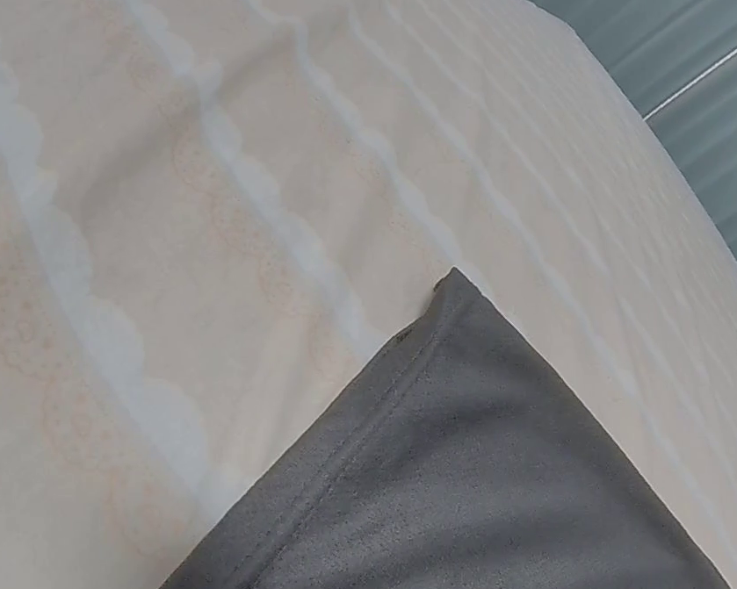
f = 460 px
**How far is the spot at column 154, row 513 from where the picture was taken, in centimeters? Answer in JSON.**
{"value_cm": 10.3}

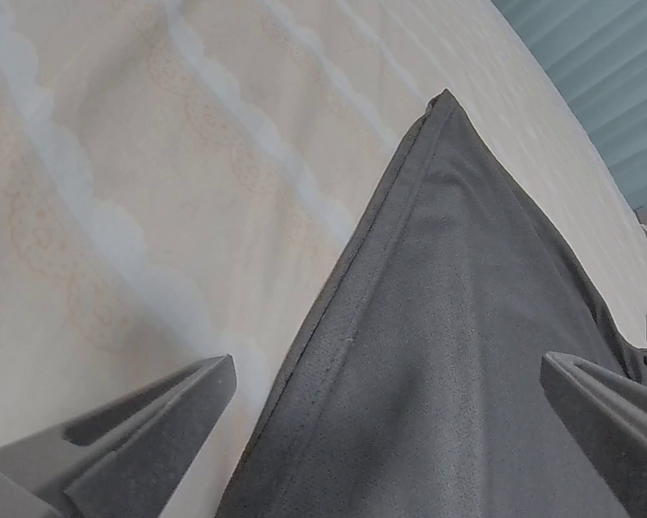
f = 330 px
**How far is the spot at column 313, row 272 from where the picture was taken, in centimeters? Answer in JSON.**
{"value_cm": 13.6}

